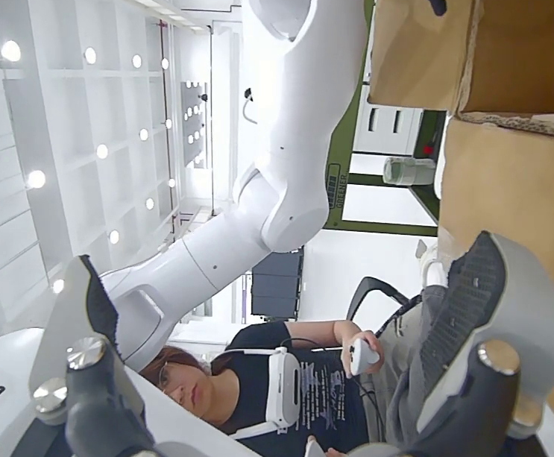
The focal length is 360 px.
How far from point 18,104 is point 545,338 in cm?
598.0

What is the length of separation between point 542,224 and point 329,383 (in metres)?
0.76

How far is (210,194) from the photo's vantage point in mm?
7416

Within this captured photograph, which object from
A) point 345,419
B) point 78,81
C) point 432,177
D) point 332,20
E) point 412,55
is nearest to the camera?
point 332,20

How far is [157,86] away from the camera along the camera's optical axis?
705.9 cm

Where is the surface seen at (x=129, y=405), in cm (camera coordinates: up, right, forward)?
(-3.8, -3.2, 7.5)

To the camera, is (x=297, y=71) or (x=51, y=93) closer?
(x=297, y=71)

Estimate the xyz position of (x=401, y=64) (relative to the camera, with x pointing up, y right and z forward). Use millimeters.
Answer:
(154, 115, 329)

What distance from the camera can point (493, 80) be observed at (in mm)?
260

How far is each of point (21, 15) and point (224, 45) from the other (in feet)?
10.56

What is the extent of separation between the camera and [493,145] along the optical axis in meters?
0.20

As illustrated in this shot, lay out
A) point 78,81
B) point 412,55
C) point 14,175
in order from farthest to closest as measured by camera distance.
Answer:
point 78,81 → point 14,175 → point 412,55

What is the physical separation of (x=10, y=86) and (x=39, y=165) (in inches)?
40.99

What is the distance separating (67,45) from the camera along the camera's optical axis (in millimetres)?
5020

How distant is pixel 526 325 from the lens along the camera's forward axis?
2.95 inches

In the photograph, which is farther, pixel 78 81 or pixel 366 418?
pixel 78 81

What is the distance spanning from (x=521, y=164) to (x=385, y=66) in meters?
0.22

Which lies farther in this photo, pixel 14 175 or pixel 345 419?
pixel 14 175

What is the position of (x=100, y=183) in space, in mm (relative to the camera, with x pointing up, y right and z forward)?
(721, -2844, 5715)

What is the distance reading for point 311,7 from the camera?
0.23m

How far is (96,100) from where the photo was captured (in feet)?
18.21

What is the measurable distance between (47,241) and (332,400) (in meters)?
5.47

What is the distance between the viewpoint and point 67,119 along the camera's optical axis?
16.636ft
